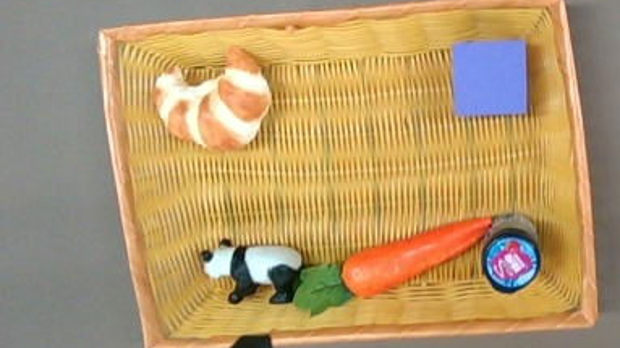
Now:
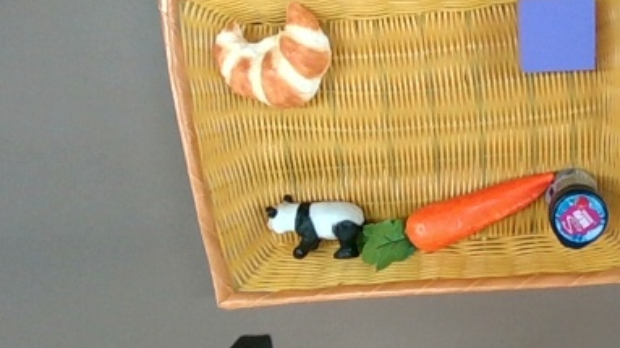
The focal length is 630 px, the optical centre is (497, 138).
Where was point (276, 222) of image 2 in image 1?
[211, 266]
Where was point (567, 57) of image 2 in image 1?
[500, 102]
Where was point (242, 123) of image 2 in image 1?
[181, 167]
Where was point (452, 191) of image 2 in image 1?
[392, 236]
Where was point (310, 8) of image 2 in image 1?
[250, 53]
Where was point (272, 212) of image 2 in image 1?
[208, 256]
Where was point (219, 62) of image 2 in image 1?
[158, 105]
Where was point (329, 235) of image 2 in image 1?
[265, 280]
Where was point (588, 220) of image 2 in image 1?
[520, 265]
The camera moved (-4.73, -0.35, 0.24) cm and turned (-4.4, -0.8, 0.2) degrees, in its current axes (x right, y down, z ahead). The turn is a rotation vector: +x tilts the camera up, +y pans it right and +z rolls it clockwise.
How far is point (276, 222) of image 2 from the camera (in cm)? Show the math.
Same point in image 1: (211, 266)
Lens distortion: small
With the camera's turn undone = (211, 266) rotated by (4.4, 0.8, -0.2) degrees = (225, 217)
Parallax in x = 225 − 276 = -51 px
Pixels from centre = 225 − 497 = -272 px
Depth = (focal length × move right − pixels from centre × move ahead) ÷ parallax = (630 × (-4.73) − (-272) × 0.24) ÷ (-51) = (-2979.9 − (-65.28)) ÷ (-51) = -2914.62 ÷ (-51) = 57.1 cm
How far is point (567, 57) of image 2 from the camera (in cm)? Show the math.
Same point in image 1: (500, 102)
Lens distortion: small
With the camera's turn undone = (500, 102) rotated by (4.4, 0.8, -0.2) degrees = (509, 53)
Parallax in x = 509 − 567 = -58 px
Pixels from centre = 509 − 497 = 12 px
Depth = (focal length × move right − pixels from centre × move ahead) ÷ parallax = (630 × (-4.73) − 12 × 0.24) ÷ (-58) = (-2979.9 − 2.88) ÷ (-58) = -2982.78 ÷ (-58) = 51.4 cm
